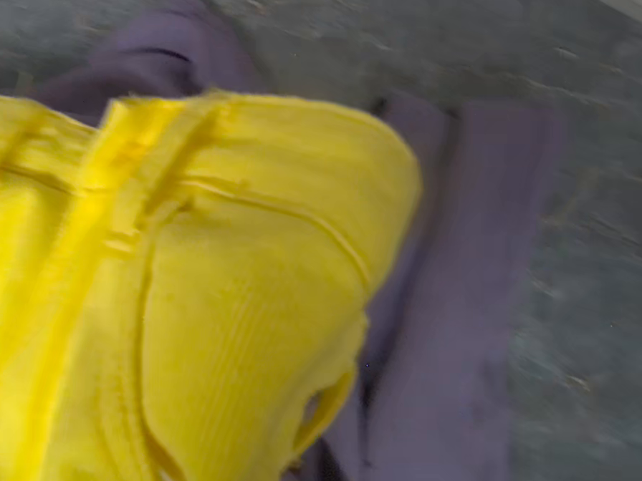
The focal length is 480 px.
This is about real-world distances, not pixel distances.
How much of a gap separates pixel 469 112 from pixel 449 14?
0.06m

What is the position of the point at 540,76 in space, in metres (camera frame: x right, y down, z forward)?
(0.133, -0.098, 0.347)

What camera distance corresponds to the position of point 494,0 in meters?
0.34

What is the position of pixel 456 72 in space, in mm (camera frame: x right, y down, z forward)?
(80, -99, 329)

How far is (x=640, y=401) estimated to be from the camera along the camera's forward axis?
34.7 cm

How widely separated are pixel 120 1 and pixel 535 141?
26.9 centimetres

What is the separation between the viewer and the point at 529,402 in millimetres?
324

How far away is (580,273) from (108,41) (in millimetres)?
317

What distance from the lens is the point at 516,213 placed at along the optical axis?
328 millimetres

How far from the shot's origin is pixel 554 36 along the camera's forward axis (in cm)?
35.3

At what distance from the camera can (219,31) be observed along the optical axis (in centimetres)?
28.2

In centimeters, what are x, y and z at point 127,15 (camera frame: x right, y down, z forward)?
(-11.6, -12.7, 26.9)

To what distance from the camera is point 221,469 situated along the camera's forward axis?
0.262ft

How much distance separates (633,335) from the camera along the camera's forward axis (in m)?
0.35

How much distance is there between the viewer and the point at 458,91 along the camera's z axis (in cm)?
32.9
